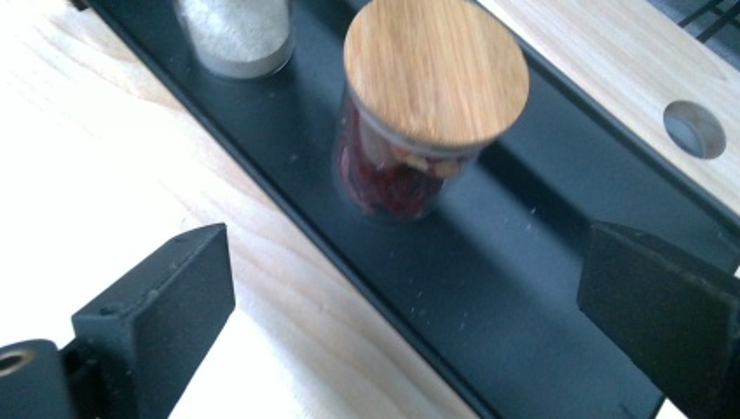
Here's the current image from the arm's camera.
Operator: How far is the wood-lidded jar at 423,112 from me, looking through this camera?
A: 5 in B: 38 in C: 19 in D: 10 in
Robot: A: 5 in
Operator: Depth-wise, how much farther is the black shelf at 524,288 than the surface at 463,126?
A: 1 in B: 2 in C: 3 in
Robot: C: 3 in
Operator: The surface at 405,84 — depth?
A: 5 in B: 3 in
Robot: A: 5 in
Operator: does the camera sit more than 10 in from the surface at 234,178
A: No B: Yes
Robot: A: No
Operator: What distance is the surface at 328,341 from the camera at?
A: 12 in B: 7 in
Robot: B: 7 in
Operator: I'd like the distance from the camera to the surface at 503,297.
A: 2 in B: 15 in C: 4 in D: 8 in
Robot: D: 8 in
